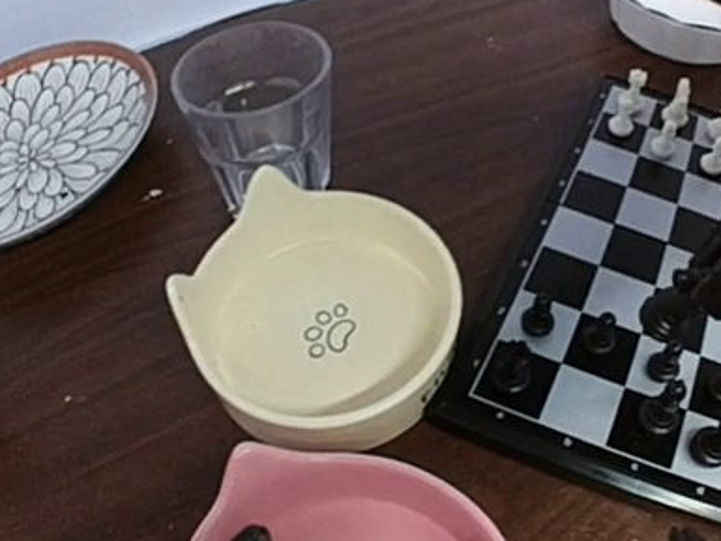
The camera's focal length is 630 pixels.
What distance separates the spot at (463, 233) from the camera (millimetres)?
349 mm.
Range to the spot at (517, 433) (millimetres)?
260 mm.
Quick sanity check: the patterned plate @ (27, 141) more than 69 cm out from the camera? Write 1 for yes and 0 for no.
0
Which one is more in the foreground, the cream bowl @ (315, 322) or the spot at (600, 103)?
The cream bowl @ (315, 322).
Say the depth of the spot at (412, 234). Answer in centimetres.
30.9 cm.
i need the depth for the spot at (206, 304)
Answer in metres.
0.299 m.
